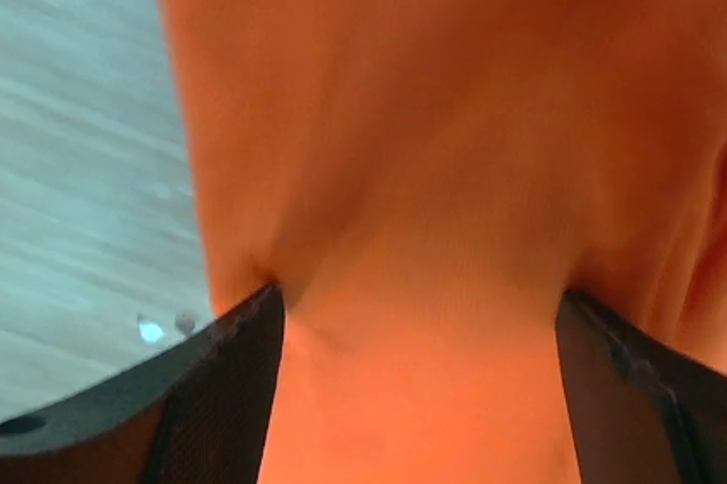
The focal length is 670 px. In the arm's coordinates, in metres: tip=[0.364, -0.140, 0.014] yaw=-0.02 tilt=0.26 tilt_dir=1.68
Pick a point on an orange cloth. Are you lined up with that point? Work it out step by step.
Orange cloth: at (653, 61)
Where the gripper would land: (426, 303)
Gap right in the image ≈ 0.040 m
Gap up in the image ≈ 0.058 m
Image right, in the arm's axes = (cos(yaw), sin(yaw)) = (cos(-0.02), sin(-0.02)) = (1.000, -0.020)
Image up, in the arm's axes = (-sin(yaw), cos(yaw)) = (0.020, 1.000)
Move = gap right × image right + gap up × image up = 0.040 × (1.000, -0.020) + 0.058 × (0.020, 1.000) = (0.041, 0.057) m
New position = tip + move = (0.364, -0.140) + (0.041, 0.057) = (0.405, -0.083) m
Length of the move = √(0.041² + 0.057²) = 0.070 m
Lined up (within 0.02 m)? 0.070 ≥ 0.02, so no
